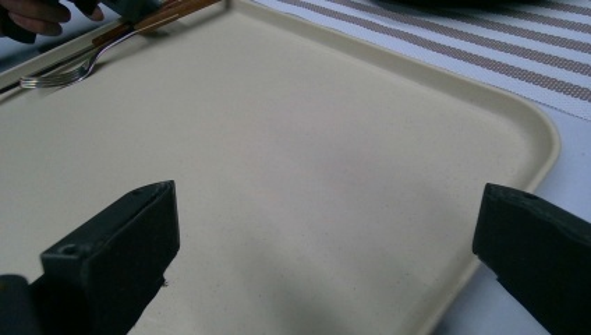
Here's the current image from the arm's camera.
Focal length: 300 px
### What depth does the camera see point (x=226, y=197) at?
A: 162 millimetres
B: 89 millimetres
A

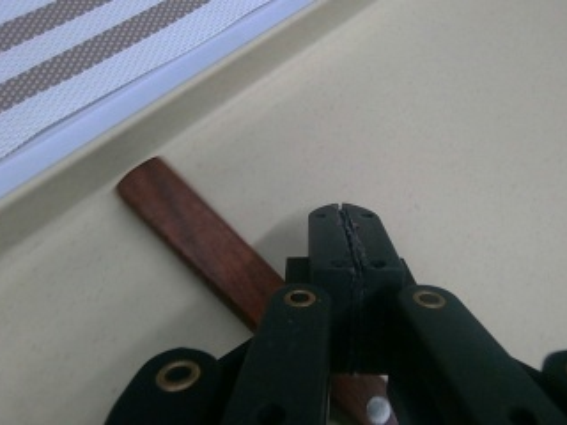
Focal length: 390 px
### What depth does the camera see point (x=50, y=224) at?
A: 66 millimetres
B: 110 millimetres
B

